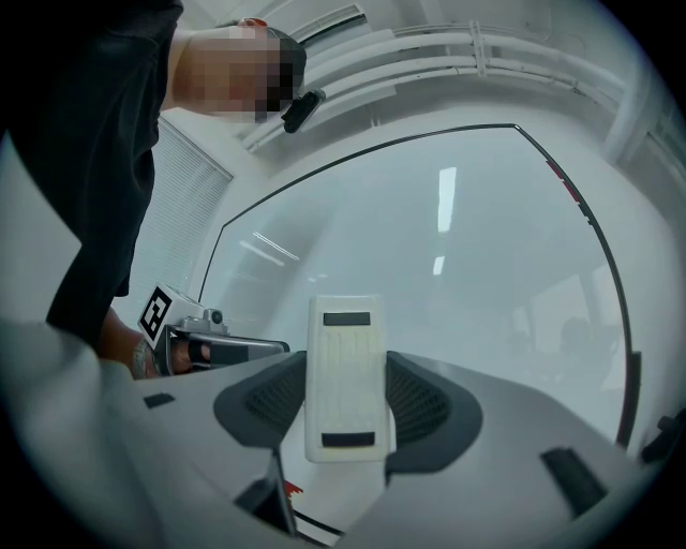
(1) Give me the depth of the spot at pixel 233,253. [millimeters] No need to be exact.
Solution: 520
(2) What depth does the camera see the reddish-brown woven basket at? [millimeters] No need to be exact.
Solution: No reddish-brown woven basket visible
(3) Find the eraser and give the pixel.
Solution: 345,374
